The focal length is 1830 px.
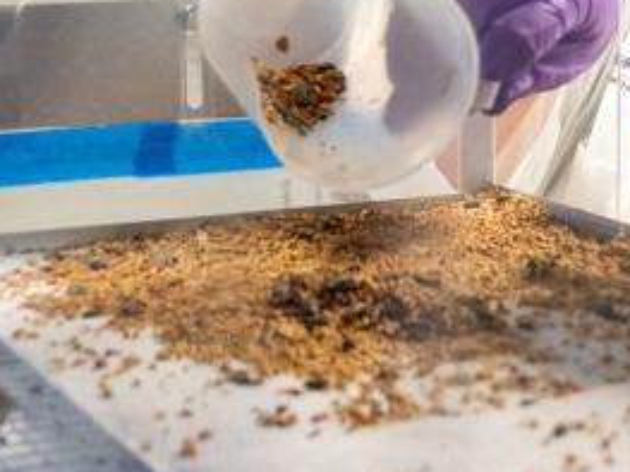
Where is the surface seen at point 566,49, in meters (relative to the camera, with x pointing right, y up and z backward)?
(0.22, 0.16, -1.57)

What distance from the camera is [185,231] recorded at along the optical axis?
59.2 inches

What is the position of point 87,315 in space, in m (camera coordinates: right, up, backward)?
(-0.15, -0.05, -1.23)

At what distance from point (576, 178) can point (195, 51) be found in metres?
0.35

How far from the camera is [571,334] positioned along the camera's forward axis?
3.80 ft

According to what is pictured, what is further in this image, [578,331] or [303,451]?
[578,331]

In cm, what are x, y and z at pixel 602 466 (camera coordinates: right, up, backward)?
(14, -11, -90)

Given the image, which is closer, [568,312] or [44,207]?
[568,312]

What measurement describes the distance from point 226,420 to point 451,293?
30 cm

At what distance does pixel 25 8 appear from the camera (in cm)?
148

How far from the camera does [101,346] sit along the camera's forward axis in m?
1.15

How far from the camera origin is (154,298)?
128 centimetres

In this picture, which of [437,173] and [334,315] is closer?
[334,315]

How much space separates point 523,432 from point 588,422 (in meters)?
0.04

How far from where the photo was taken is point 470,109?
1571 millimetres

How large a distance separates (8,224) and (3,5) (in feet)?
0.58

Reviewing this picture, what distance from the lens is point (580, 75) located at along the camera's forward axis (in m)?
1.58

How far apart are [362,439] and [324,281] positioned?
0.34 meters

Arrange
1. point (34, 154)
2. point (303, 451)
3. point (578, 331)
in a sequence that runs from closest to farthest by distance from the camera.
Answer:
point (303, 451), point (578, 331), point (34, 154)

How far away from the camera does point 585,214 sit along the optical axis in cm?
152

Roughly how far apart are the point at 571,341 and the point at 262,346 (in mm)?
193

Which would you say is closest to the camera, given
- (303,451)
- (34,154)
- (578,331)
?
(303,451)

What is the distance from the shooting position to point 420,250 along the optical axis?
56.2 inches
